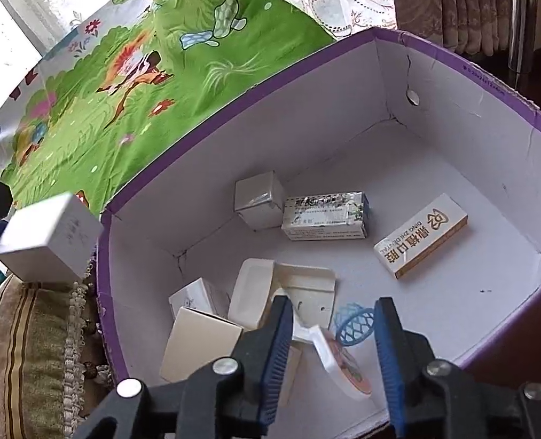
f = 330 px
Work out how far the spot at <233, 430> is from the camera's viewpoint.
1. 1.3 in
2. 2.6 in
2
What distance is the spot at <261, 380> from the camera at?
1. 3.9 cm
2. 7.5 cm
2
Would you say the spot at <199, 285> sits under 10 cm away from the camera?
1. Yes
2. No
2
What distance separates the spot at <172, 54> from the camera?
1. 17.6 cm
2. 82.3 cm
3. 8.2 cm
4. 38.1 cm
4
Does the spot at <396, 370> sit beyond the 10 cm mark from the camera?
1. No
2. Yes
1
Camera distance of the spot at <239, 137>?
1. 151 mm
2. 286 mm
2
